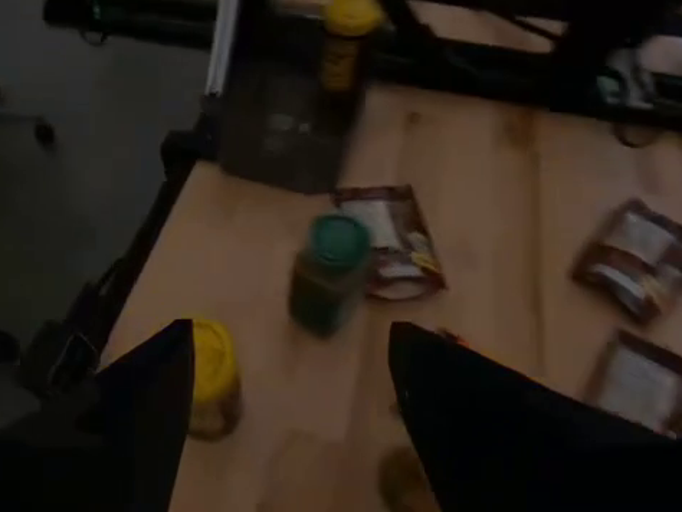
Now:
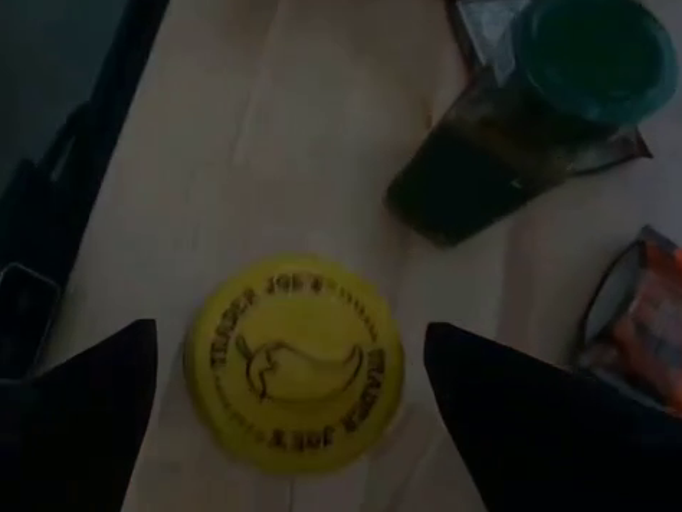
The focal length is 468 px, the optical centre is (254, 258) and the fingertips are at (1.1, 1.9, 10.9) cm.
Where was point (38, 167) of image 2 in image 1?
[93, 287]
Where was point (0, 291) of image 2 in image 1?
[70, 345]
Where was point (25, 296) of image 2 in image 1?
[80, 353]
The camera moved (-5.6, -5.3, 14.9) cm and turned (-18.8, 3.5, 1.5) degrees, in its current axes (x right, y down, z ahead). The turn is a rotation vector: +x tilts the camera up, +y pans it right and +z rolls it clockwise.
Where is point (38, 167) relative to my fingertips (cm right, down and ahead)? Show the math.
In image 1: (93, 287)
Lens distortion: small
Without the rotation = (93, 287) rotated by (18.8, -3.5, -1.5) degrees = (53, 134)
Disparity in y = 134 − 167 = -33 px
Pixels from centre = 134 − 258 = -124 px
Depth = (focal length × move down − pixels from centre × move ahead) ÷ disparity = (468 × (-5.3) − (-124) × 14.9) ÷ (-33) = (-2480.4 − (-1847.6)) ÷ (-33) = -632.8 ÷ (-33) = 19.2 cm
Right of the camera = (x − centre x) × depth ÷ focal length = (38 − 254) × 19.2 ÷ 468 = -8.9 cm
Down from the camera = (y − centre y) × depth ÷ focal length = (167 − 258) × 19.2 ÷ 468 = -3.7 cm
From the fingertips = (right, down, depth) − fingertips = (-8.9, -3.7, 19.2) − (1.1, 1.9, 10.9) = (-10.0, -5.6, 8.3) cm
Between the fingers? no
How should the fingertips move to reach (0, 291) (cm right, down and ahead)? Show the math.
In image 1: (70, 345)
Lens distortion: small
Without the rotation = (70, 345) rotated by (18.8, -3.5, -1.5) degrees = (38, 195)
Disparity in y = 195 − 291 = -96 px
Pixels from centre = 195 − 258 = -63 px
Depth = (focal length × move down − pixels from centre × move ahead) ÷ disparity = (468 × (-5.3) − (-63) × 14.9) ÷ (-96) = (-2480.4 − (-938.7)) ÷ (-96) = -1541.7 ÷ (-96) = 16.1 cm
Right of the camera = (x − centre x) × depth ÷ focal length = (0 − 254) × 16.1 ÷ 468 = -8.7 cm
Down from the camera = (y − centre y) × depth ÷ focal length = (291 − 258) × 16.1 ÷ 468 = 1.1 cm
From the fingertips = (right, down, depth) − fingertips = (-8.7, 1.1, 16.1) − (1.1, 1.9, 10.9) = (-9.8, -0.8, 5.2) cm
Between the fingers? no
